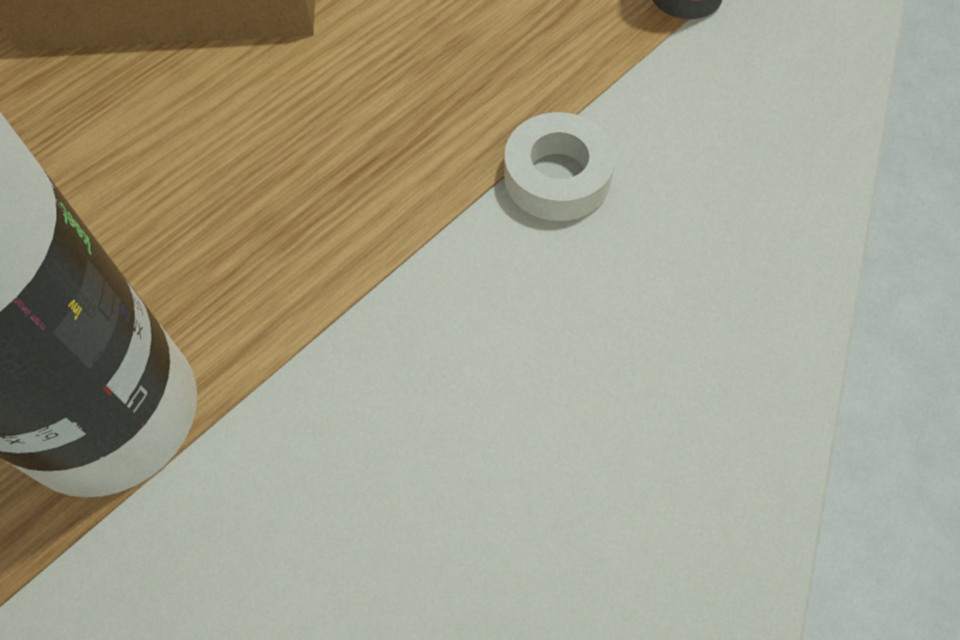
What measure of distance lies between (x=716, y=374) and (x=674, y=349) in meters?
0.024

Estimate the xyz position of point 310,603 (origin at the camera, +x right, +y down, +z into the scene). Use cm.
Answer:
(-7.5, 12.6, 38.0)

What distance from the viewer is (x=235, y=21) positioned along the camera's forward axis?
20.44 inches

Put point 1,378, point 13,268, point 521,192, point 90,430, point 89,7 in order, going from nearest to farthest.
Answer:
point 13,268 → point 1,378 → point 90,430 → point 521,192 → point 89,7

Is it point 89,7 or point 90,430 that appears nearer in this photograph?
point 90,430

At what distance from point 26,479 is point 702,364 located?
331 mm

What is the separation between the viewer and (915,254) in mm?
1383

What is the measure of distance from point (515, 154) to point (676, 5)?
0.523ft

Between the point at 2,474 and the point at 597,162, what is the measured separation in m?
0.335

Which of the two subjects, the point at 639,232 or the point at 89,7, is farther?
the point at 89,7

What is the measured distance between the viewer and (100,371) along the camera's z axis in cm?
32.8

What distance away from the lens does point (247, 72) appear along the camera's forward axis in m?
0.520

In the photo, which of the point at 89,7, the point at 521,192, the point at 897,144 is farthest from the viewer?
the point at 897,144

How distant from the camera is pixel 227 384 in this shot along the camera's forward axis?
426 millimetres

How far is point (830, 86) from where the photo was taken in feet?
1.685

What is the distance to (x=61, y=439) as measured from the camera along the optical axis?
34.0cm

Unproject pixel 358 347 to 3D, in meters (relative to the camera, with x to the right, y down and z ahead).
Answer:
(-0.062, 0.014, 0.437)

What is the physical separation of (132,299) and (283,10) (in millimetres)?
242

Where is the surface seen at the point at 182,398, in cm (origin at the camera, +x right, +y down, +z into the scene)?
(-13.9, 3.7, 40.2)

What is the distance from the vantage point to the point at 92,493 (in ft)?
1.298

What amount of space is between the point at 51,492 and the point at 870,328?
4.017 feet

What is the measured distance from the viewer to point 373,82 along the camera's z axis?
0.515 meters

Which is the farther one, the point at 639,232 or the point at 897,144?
the point at 897,144
